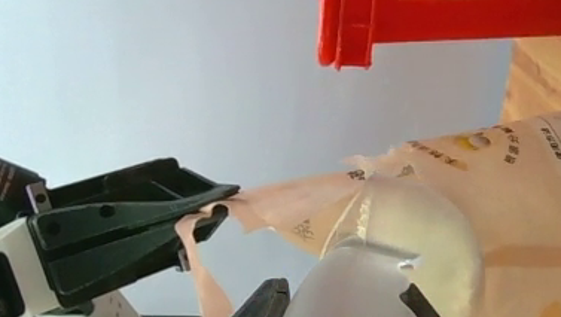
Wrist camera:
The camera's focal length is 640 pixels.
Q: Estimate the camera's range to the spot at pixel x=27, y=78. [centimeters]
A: 92.4 cm from the camera.
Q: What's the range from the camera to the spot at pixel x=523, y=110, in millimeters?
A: Approximately 746 mm.
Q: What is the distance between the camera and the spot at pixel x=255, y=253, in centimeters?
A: 100.2 cm or so.
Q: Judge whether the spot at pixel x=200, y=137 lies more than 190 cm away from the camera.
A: No
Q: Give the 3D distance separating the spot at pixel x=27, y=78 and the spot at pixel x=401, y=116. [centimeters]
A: About 52.1 cm.
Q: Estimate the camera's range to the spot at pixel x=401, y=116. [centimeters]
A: 90.6 cm from the camera.
